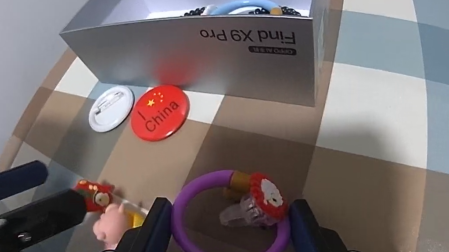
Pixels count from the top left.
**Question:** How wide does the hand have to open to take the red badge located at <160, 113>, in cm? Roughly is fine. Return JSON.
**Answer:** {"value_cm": 4}

